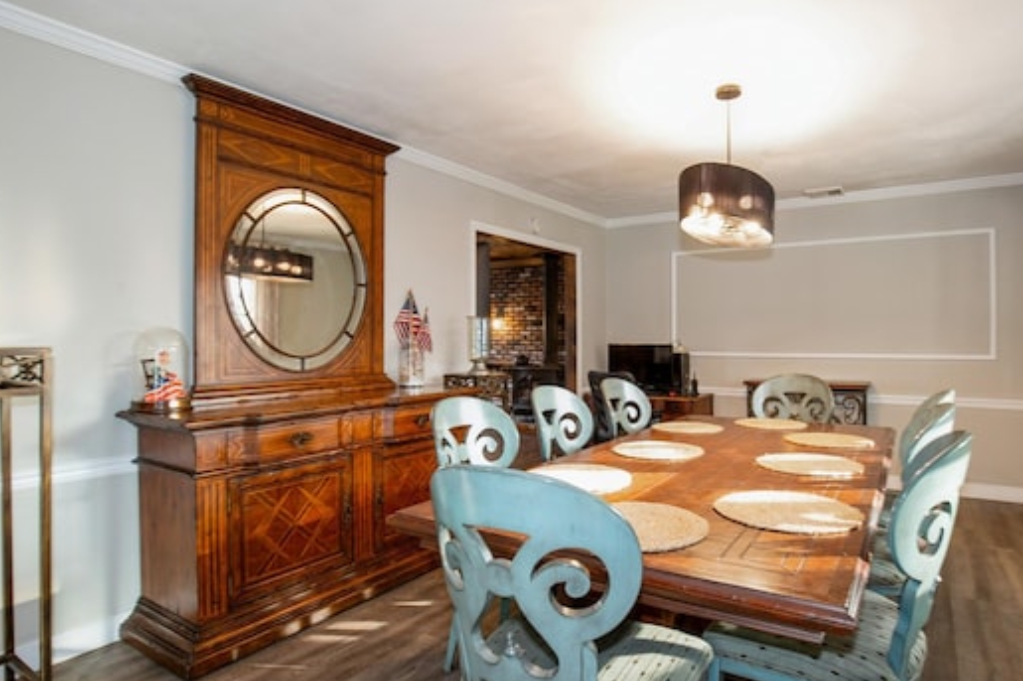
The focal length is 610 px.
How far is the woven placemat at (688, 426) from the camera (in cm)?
297.8
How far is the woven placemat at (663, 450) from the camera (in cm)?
240.2
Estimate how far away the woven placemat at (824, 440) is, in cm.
257.5
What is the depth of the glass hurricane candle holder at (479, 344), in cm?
406.6
